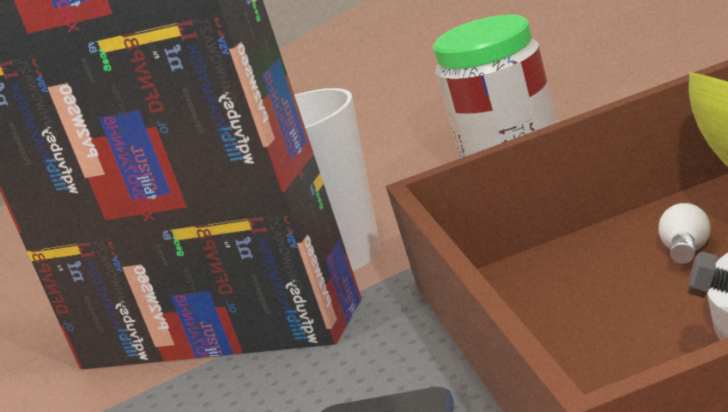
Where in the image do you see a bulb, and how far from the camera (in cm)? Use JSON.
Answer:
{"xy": [684, 231], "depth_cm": 67.9}

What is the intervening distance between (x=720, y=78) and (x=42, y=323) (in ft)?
1.713

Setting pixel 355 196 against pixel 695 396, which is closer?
pixel 695 396

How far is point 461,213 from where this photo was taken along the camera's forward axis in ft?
2.443

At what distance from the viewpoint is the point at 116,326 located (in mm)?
774

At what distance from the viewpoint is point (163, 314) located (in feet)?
2.484

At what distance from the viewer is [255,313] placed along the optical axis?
2.413ft

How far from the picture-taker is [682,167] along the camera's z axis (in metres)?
0.770

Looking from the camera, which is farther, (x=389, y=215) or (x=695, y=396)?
(x=389, y=215)

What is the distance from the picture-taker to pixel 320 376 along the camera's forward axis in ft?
2.295

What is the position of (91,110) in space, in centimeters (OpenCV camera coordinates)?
(-16.2, -5.7, 70.1)

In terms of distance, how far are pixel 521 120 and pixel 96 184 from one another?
0.991 ft

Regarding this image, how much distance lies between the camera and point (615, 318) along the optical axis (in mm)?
657

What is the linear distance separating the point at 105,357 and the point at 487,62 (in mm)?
330

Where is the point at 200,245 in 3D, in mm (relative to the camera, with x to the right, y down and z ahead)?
(-101, 24, 723)

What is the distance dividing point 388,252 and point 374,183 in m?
0.138

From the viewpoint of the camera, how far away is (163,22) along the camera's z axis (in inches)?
25.99

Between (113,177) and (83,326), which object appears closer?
(113,177)
